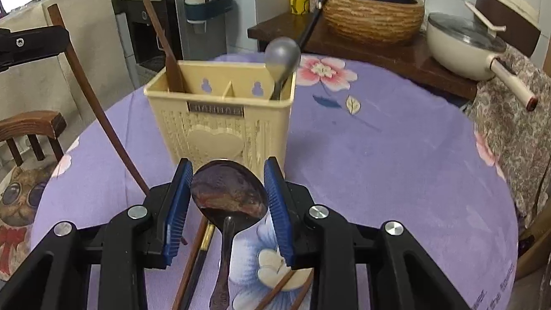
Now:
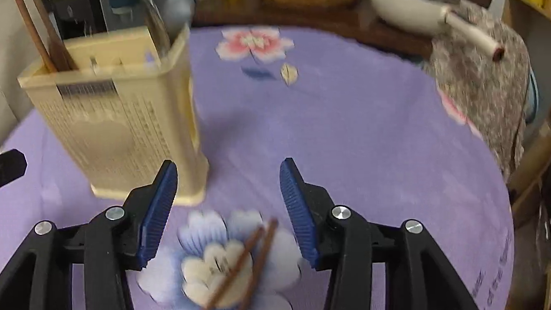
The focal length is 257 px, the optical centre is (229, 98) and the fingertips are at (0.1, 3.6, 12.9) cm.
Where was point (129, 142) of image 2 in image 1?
[239, 151]
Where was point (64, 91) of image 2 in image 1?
[193, 106]
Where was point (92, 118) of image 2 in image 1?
[211, 130]
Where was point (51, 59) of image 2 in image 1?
[166, 73]
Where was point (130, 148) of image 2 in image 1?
[237, 156]
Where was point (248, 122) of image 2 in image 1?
[319, 144]
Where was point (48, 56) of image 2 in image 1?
[164, 70]
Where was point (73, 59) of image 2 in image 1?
[184, 76]
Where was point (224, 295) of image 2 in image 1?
[288, 280]
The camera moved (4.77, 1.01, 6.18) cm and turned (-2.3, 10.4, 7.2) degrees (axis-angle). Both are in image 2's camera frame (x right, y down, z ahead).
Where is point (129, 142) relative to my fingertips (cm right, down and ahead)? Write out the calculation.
In image 1: (239, 151)
Lens distortion: too large to triangulate
Depth by eye ≈ 18.8 cm
Right of the camera ≈ -7.8 cm
Down from the camera ≈ 3.4 cm
Offset = (right, down, depth) - fingertips = (-7.8, 3.4, 18.8) - (0.1, 3.6, 12.9) = (-7.9, -0.2, 5.9) cm
Would closing now pinch that exact spot? no
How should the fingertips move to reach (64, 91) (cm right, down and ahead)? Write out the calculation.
In image 1: (193, 106)
Lens distortion: too large to triangulate
Depth by eye ≈ 16.1 cm
Right of the camera ≈ -12.1 cm
Down from the camera ≈ -0.5 cm
Offset = (right, down, depth) - fingertips = (-12.1, -0.5, 16.1) - (0.1, 3.6, 12.9) = (-12.2, -4.1, 3.2) cm
Would closing now pinch that exact spot? no
